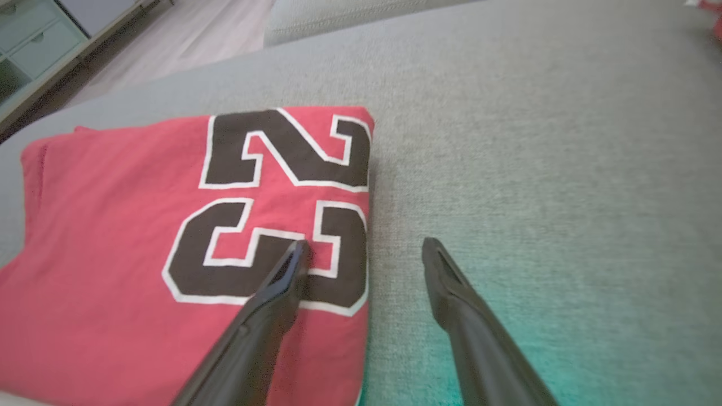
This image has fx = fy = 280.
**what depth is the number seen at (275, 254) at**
10 cm

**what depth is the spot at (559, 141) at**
13 cm

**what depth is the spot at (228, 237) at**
10 cm

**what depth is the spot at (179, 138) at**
12 cm

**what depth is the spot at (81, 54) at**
163 cm

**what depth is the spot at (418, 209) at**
13 cm

